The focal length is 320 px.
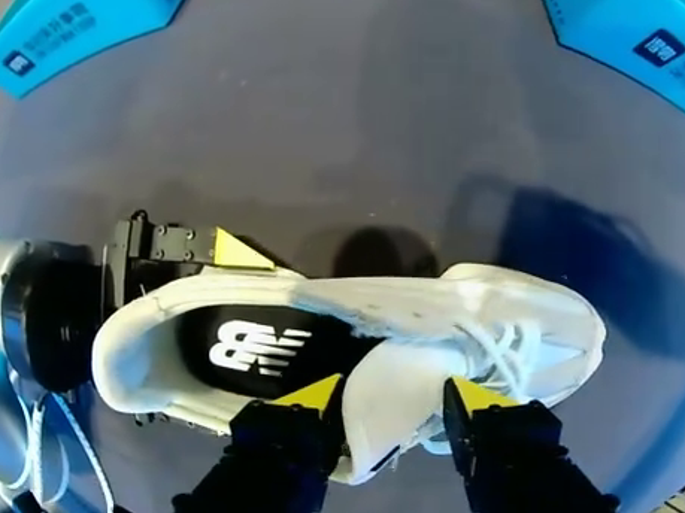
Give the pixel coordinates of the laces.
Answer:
(502, 345)

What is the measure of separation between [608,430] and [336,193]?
0.344m

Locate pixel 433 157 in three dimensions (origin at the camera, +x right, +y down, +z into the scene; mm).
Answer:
(63, -72, 210)

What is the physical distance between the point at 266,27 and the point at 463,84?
180 millimetres

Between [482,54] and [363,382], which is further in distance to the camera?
[482,54]

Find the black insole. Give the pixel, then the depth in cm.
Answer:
[255, 345], 17.0 cm

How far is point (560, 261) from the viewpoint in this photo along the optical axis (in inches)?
8.00

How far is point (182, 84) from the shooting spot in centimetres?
22.0

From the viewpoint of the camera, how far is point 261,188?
21.3 cm

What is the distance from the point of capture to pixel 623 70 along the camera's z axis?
0.202m

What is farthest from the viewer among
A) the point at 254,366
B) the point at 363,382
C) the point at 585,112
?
the point at 585,112

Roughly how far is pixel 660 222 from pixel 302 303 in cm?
35.5

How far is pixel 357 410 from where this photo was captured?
0.340ft

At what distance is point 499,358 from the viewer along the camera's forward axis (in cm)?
12.2

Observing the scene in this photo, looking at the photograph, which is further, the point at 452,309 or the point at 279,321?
the point at 279,321

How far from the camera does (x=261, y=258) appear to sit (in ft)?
0.571

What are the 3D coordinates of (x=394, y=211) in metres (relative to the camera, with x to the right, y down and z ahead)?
(0.035, -0.031, 0.210)

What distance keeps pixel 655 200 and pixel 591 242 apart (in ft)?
0.409

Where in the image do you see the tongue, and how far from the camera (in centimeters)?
[376, 421], 10.2 centimeters

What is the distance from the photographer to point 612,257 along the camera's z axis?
0.201m
